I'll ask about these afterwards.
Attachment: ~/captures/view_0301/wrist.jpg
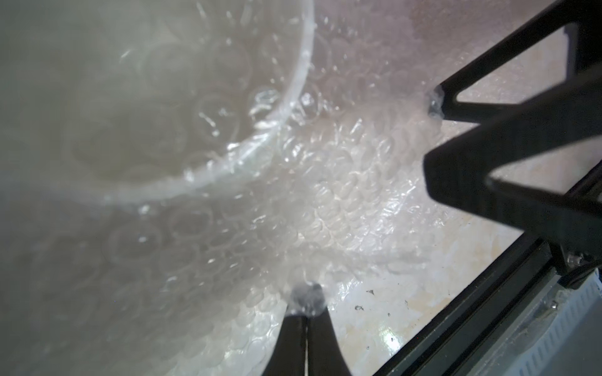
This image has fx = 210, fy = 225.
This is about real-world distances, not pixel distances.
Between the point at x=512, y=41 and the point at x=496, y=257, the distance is 19 centimeters.
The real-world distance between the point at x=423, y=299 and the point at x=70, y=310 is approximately 23 centimeters.
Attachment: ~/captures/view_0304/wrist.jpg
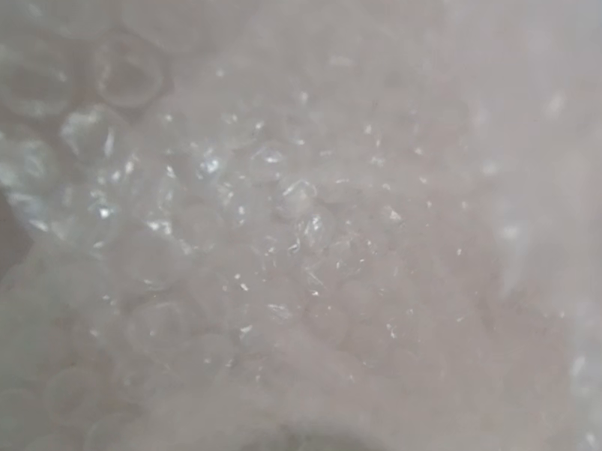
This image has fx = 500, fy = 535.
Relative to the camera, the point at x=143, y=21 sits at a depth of 21 centimeters.
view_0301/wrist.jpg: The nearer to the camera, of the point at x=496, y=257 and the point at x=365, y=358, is the point at x=365, y=358.
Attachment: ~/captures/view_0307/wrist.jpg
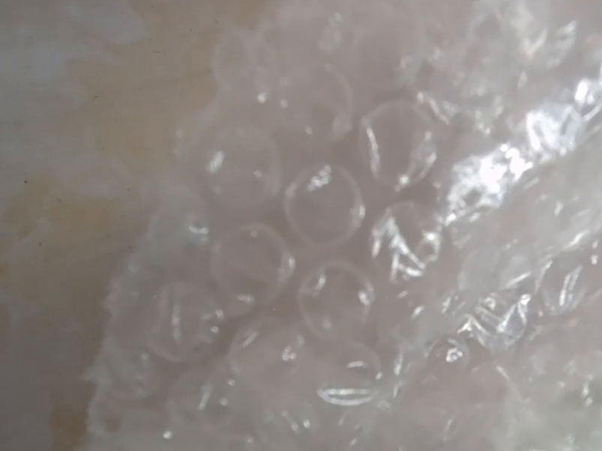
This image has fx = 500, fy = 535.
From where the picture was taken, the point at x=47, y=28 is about 18 centimeters away.
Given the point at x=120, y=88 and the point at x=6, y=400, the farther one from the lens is the point at x=120, y=88.
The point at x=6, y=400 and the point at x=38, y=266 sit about 3 centimeters from each other.
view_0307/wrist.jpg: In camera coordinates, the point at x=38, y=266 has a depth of 16 centimeters.
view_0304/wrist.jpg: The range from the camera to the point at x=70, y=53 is 20 centimeters.
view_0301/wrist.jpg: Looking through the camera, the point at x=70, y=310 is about 10 centimeters away.
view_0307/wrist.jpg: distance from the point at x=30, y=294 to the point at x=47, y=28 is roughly 7 centimeters
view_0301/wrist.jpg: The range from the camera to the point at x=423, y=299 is 18 centimeters.
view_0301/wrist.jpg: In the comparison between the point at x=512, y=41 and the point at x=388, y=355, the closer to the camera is the point at x=512, y=41.
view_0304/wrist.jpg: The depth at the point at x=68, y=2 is 20 centimeters.
